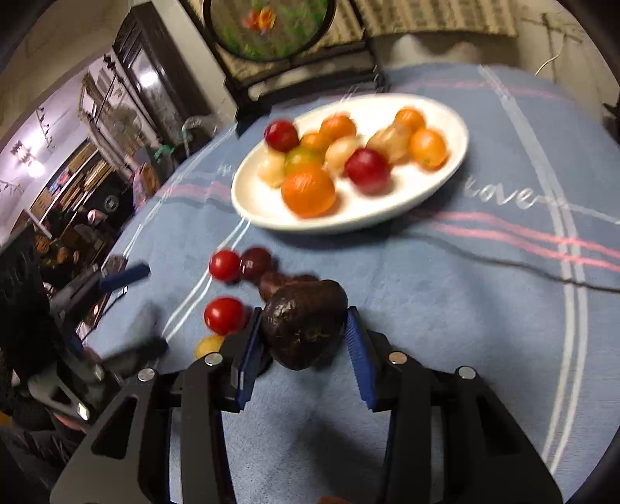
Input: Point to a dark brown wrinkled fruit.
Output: (306, 324)
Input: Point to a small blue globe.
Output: not in this picture
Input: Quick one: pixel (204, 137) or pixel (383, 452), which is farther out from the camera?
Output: pixel (204, 137)
